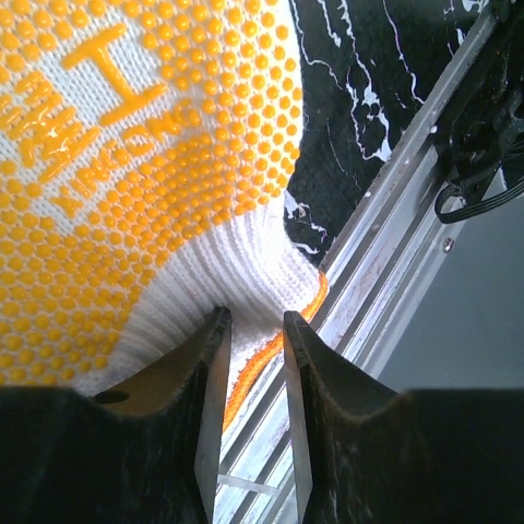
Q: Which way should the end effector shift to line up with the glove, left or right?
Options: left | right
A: left
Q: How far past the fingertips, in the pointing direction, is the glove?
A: 0.01 m
